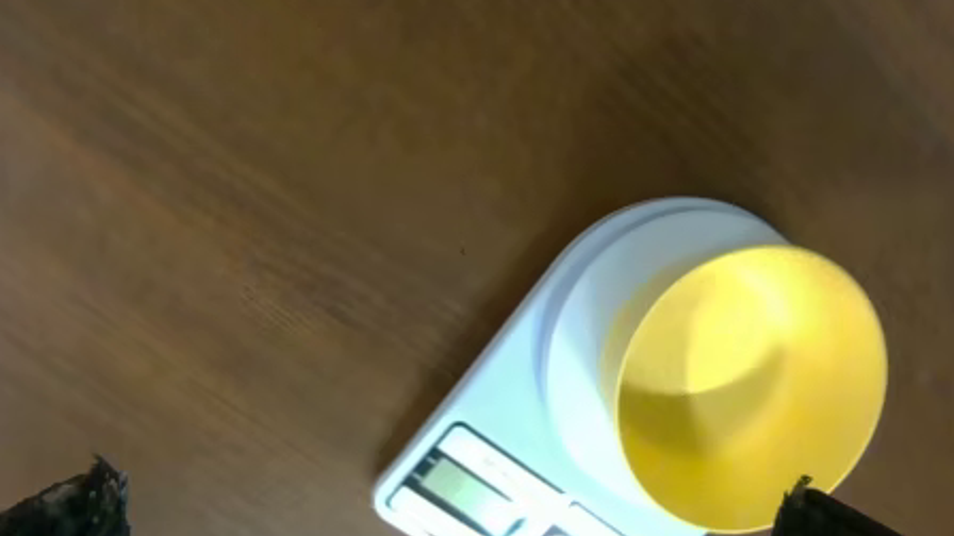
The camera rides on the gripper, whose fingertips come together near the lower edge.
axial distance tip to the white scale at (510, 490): 18 centimetres
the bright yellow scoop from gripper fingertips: 26 centimetres
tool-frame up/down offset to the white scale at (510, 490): 17 centimetres down
